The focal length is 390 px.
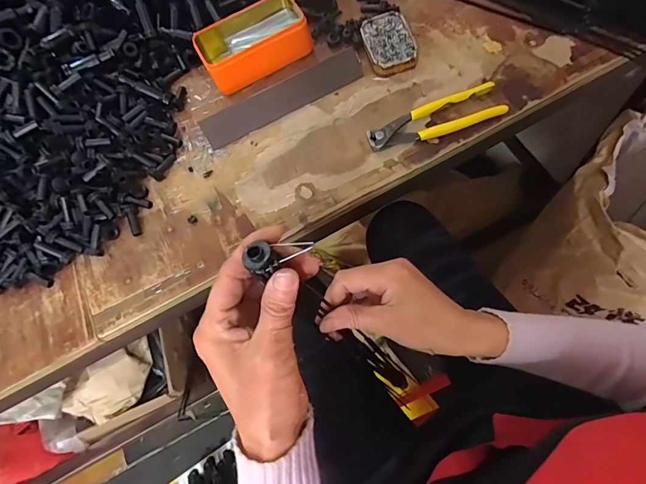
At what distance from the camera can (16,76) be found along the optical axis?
512 mm

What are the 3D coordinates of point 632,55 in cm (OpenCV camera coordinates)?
(36.5, -22.0, 43.6)

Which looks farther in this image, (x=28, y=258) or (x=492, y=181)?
(x=492, y=181)

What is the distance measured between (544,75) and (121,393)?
987 mm

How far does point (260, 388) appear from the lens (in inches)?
9.65

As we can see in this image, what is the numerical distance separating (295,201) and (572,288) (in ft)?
1.633

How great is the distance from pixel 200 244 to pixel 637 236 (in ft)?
1.885

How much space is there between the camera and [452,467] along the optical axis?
0.405 m

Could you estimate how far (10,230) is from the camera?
1.583 feet

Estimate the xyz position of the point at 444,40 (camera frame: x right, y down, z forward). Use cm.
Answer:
(16.1, -26.5, 50.5)

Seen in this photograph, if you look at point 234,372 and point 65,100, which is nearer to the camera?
point 234,372

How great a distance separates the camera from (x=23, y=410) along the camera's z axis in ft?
2.284

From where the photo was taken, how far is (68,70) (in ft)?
1.718

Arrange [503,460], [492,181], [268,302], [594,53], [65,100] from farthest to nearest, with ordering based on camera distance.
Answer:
1. [492,181]
2. [65,100]
3. [594,53]
4. [503,460]
5. [268,302]

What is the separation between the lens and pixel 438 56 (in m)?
0.500

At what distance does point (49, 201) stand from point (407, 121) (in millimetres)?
432

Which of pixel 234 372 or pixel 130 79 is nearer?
pixel 234 372

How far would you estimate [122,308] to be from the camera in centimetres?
45.1

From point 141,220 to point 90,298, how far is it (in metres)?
0.104

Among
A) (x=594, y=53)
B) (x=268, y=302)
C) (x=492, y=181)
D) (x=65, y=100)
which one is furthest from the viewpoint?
(x=492, y=181)

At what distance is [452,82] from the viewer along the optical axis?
482mm

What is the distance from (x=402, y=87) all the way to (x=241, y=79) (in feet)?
0.700

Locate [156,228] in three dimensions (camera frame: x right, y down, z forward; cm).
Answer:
(-19.8, -1.6, 48.2)
